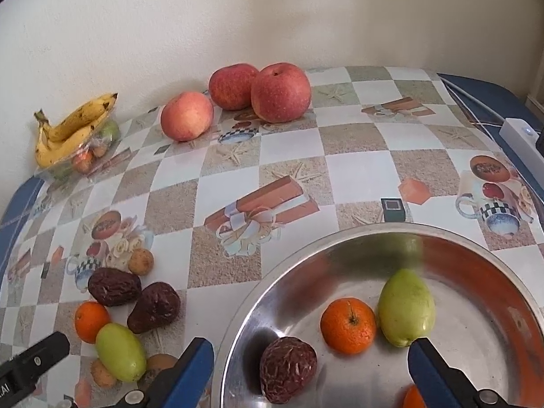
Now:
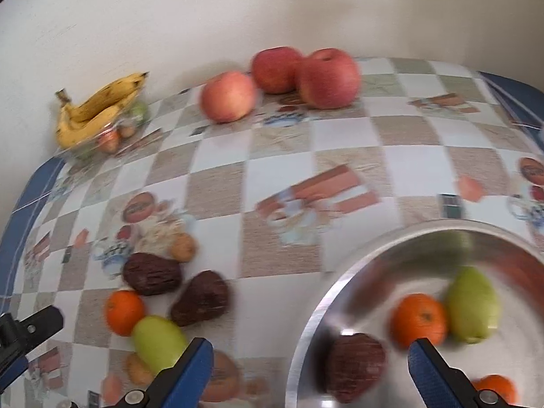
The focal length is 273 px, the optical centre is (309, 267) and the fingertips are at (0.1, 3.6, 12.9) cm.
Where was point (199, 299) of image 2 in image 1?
[151, 308]
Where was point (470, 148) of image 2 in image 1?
[419, 150]
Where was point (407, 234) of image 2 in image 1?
[338, 239]
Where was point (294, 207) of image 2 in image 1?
[239, 220]
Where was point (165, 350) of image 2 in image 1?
[122, 355]
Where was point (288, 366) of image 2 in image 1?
[224, 369]
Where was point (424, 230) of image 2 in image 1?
[354, 234]
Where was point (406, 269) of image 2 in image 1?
[340, 274]
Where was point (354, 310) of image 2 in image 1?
[285, 315]
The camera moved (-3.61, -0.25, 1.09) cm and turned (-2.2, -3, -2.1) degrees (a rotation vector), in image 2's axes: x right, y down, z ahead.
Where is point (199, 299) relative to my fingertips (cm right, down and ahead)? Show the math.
Match in image 1: (151, 308)
Lens distortion: too large to triangulate
Depth by eye ≈ 17.6 cm
Right of the camera ≈ -7.5 cm
Down from the camera ≈ 2.2 cm
Offset = (right, down, depth) − fingertips = (-7.5, 2.2, 17.6) − (0.1, 3.6, 12.9) = (-7.6, -1.4, 4.7) cm
Between the fingers? no
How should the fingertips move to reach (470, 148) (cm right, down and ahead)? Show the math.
Match in image 1: (419, 150)
Lens distortion: too large to triangulate
Depth by eye ≈ 22.7 cm
Right of the camera ≈ 16.8 cm
Down from the camera ≈ -12.4 cm
Offset = (right, down, depth) − fingertips = (16.8, -12.4, 22.7) − (0.1, 3.6, 12.9) = (16.7, -16.0, 9.8) cm
Between the fingers? no
